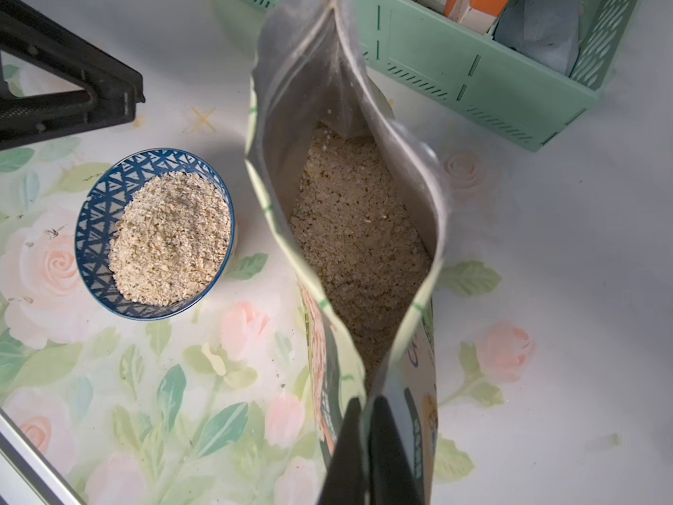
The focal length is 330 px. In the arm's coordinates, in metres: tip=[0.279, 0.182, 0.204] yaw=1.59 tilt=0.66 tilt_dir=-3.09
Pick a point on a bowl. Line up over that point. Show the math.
Bowl: at (150, 163)
Spot straight below the gripper: (366, 332)
Offset right in the image ≈ -0.174 m
Offset up in the image ≈ 0.123 m
Image right, in the arm's axes = (cos(yaw), sin(yaw)) = (cos(1.59), sin(1.59)) = (-0.019, 1.000)
Image up, in the arm's axes = (-sin(yaw), cos(yaw)) = (-1.000, -0.019)
Move = offset right · image right + offset up · image up = -0.174 · (-0.019, 1.000) + 0.123 · (-1.000, -0.019) = (-0.120, -0.176) m
New position = tip + move = (0.279, 0.182) + (-0.120, -0.176) = (0.159, 0.006) m
Distance to move = √((-0.120)² + (-0.176)²) = 0.213 m
Lined up before moving (within 0.02 m)? 0.213 ≥ 0.02, so no
